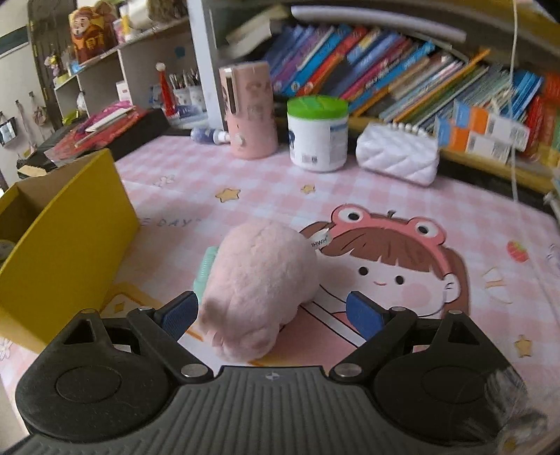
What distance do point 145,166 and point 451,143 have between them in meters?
0.586

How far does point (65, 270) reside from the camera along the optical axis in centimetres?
18.6

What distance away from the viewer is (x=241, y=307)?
0.155 meters

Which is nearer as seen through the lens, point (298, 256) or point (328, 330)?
point (298, 256)

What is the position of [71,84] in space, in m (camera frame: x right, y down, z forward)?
(-1.094, -0.818, 0.948)

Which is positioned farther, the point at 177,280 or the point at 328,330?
the point at 177,280

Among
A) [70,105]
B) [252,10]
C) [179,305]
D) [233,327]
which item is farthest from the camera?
[70,105]

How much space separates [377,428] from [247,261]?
13.8 cm

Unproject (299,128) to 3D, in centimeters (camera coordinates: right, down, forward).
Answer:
(4.2, -15.0, 35.4)

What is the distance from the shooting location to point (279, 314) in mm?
166

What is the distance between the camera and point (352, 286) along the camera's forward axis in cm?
23.1

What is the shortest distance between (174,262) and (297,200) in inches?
6.79

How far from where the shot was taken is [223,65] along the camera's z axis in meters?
0.466

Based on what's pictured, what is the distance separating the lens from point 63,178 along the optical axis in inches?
10.88

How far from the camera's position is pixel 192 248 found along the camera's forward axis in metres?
0.291

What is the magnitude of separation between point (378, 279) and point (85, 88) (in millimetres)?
1277

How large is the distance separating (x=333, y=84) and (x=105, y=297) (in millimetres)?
518

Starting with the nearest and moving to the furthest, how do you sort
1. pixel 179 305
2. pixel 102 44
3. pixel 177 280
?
pixel 179 305 → pixel 177 280 → pixel 102 44

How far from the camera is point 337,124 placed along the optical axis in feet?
1.108

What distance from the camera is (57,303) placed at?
16.9cm

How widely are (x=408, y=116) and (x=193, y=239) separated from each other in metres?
0.427

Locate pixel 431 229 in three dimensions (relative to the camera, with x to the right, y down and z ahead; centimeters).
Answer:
(19.6, -0.4, 27.4)

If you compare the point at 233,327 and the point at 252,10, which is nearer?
the point at 233,327
